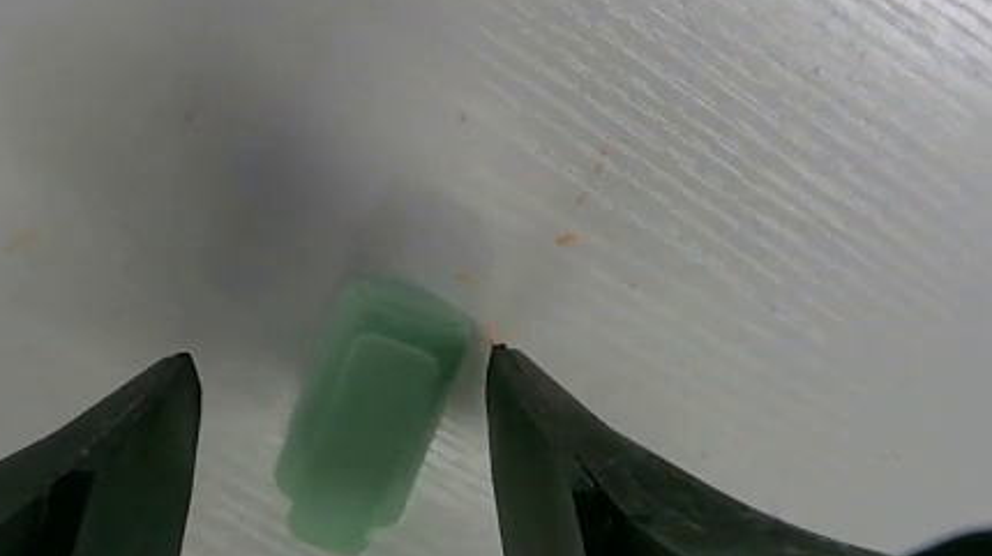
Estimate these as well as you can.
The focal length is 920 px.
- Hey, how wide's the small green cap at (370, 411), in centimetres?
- 2.5cm.
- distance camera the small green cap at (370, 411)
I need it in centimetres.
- 15.9cm.
